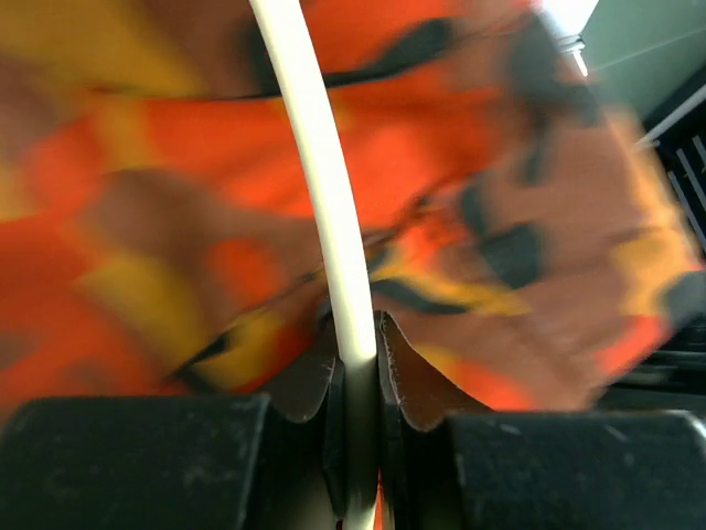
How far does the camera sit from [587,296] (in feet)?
0.606

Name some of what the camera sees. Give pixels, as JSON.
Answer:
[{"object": "trousers", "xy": [166, 221]}]

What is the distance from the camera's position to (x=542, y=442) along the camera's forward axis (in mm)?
31

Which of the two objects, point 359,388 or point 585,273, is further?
point 585,273

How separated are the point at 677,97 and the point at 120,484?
8.138ft

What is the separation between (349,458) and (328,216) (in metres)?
0.053

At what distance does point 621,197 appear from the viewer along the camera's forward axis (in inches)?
6.84

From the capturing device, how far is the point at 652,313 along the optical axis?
0.607ft

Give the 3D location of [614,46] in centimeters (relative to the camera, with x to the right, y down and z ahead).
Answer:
(89.2, -76.0, 148.1)

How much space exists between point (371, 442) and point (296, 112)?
0.072 meters

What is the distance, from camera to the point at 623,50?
149.9 centimetres

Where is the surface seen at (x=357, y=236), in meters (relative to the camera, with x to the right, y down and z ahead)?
(0.000, -0.006, 0.092)

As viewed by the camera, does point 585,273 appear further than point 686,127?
No

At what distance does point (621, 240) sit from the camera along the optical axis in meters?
0.180

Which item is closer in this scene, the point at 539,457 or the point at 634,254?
the point at 539,457

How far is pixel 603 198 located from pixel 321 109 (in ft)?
0.459

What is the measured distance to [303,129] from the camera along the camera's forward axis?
0.276 ft

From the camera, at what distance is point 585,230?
0.587 feet
